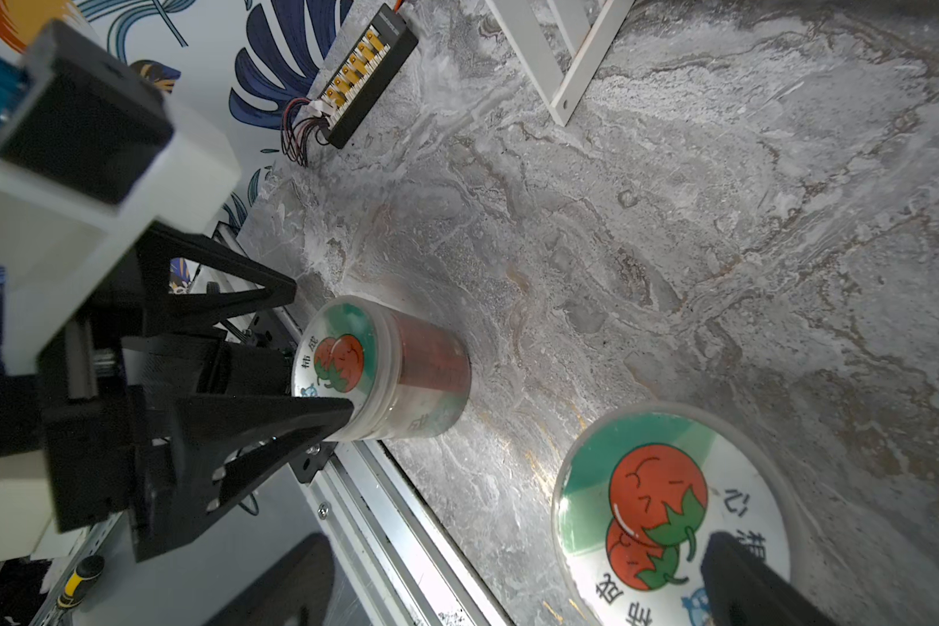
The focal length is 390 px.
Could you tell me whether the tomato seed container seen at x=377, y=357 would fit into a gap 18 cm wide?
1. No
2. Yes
2. Yes

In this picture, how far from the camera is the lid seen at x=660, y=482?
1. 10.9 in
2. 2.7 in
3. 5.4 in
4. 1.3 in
3. 5.4 in

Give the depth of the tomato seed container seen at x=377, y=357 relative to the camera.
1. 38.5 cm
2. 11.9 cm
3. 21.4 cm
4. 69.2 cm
3. 21.4 cm

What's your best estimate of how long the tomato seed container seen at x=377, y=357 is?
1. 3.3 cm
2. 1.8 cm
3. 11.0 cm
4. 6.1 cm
3. 11.0 cm

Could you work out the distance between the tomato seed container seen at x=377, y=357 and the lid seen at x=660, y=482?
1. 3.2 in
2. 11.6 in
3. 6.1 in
3. 6.1 in

